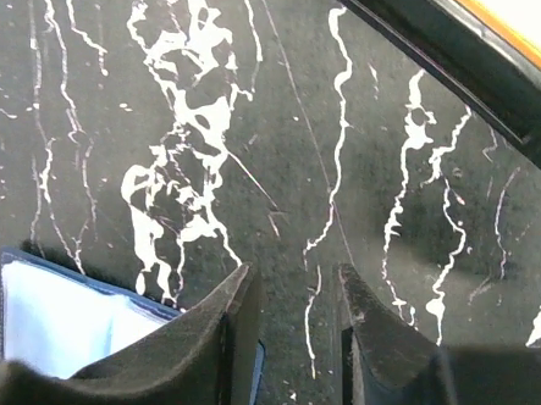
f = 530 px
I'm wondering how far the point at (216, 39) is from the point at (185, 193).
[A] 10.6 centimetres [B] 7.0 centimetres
B
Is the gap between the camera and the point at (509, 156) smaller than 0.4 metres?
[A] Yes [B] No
A
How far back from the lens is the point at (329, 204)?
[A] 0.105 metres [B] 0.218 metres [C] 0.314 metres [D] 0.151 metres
B
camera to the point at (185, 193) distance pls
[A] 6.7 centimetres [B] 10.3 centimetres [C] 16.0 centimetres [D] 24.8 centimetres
D
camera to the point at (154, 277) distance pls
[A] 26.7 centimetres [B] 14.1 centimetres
A
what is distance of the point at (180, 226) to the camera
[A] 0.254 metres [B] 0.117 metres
A
